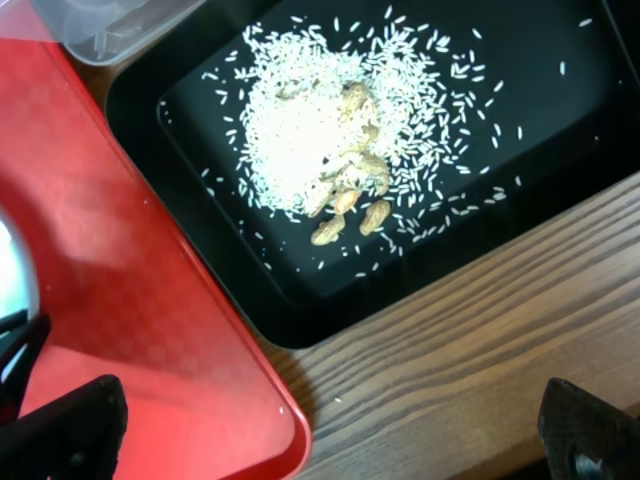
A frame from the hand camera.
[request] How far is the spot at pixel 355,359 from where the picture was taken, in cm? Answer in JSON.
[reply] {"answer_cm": 30.9}
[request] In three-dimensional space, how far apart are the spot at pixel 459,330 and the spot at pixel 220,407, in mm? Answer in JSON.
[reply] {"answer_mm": 188}
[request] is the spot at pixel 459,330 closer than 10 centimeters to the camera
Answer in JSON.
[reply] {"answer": false}
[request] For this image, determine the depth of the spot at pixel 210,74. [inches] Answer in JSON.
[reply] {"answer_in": 10.2}
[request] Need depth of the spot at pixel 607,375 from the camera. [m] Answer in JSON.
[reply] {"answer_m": 0.291}
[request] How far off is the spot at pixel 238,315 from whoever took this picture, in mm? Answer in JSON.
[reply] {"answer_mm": 294}
